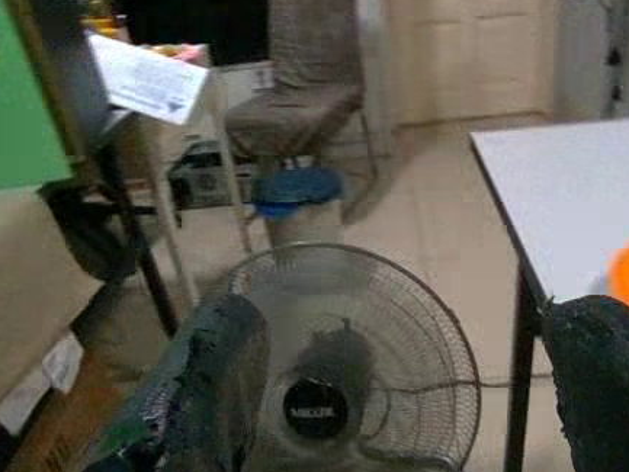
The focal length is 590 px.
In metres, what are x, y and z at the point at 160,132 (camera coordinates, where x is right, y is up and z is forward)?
(-0.268, 0.180, 1.088)

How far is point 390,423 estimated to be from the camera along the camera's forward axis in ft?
2.681

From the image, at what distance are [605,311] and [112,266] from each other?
0.892 metres

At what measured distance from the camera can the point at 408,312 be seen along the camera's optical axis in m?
0.785

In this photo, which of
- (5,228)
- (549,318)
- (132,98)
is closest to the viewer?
(549,318)

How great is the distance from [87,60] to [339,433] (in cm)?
61.2

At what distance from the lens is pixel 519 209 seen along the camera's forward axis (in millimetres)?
453

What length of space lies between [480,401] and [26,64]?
0.676 meters

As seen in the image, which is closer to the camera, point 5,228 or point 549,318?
point 549,318

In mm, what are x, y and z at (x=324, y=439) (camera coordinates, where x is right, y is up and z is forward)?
(15, -277, 795)

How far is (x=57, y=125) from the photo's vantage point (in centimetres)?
68.5

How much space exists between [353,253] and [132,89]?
17.50 inches

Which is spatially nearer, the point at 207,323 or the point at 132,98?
the point at 207,323

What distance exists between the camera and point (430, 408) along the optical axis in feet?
2.663

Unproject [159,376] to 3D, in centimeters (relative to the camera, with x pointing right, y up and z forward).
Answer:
(-1.9, -1.7, 7.3)

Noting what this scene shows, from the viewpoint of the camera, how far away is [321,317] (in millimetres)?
854

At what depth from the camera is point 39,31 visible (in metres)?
0.668

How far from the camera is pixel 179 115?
3.076 feet

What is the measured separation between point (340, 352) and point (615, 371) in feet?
2.523

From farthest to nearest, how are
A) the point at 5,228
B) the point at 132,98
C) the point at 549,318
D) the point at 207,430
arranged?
the point at 132,98, the point at 5,228, the point at 549,318, the point at 207,430

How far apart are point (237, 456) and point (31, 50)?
26.33 inches

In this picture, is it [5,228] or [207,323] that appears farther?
[5,228]

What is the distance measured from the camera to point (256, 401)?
98mm
